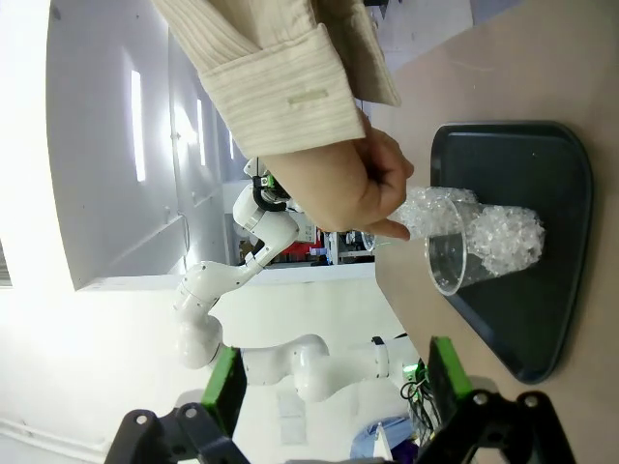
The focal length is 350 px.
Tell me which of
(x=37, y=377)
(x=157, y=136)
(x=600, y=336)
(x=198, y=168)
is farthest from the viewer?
(x=198, y=168)

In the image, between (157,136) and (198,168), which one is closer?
(157,136)

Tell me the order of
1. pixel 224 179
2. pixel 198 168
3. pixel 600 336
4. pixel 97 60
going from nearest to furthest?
pixel 600 336, pixel 97 60, pixel 198 168, pixel 224 179

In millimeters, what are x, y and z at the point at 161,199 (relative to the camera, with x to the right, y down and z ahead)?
(-1443, -440, 3368)

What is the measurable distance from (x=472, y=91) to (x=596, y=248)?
299 mm

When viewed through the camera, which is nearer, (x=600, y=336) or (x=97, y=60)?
(x=600, y=336)

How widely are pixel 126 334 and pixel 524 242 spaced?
4.772 feet

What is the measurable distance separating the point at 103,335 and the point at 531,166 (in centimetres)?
156.7

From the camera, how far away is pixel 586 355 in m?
0.240

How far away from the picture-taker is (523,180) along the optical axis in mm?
329

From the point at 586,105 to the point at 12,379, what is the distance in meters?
2.309

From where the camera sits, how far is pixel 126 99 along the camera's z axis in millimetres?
2657

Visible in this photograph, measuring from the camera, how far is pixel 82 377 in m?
1.337

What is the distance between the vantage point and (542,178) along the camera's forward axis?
0.977ft

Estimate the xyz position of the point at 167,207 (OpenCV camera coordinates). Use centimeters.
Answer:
(-141.7, -37.3, 349.8)

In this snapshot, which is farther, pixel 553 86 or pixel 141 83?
pixel 141 83

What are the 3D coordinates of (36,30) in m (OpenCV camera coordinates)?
(-1.669, -1.330, 1.425)

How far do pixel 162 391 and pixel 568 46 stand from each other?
5.377ft

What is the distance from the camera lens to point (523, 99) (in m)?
0.318

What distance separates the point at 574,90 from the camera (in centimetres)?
22.7

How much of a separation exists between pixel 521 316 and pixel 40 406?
2092 mm

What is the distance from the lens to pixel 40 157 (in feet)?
5.187

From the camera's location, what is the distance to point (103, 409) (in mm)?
1359
